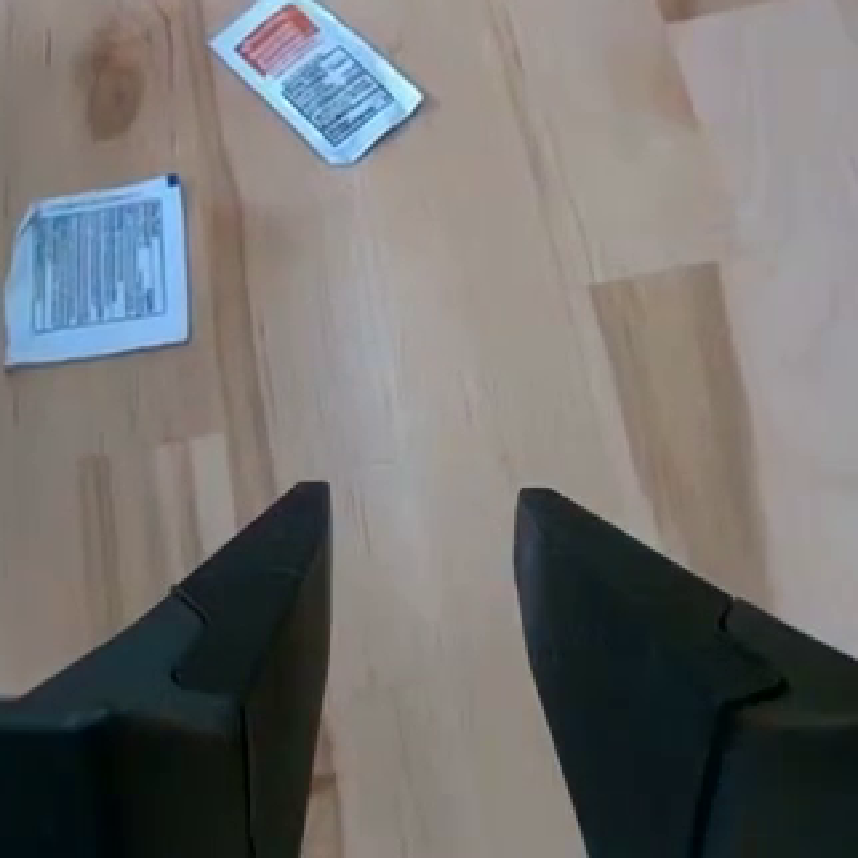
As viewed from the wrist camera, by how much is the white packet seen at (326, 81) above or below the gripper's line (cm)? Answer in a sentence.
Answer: Viewed through the wrist-mounted camera, the white packet seen at (326, 81) is displaced vertically from the gripper's boresight by 5.3 cm up.
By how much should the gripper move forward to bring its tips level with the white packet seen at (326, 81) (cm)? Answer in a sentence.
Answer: Along where the gripper points, the separation between its tips and the white packet seen at (326, 81) is 16.1 cm.
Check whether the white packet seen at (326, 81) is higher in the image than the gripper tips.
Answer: Yep.
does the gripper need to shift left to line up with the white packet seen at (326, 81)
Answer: yep
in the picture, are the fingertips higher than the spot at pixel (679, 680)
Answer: Yep.
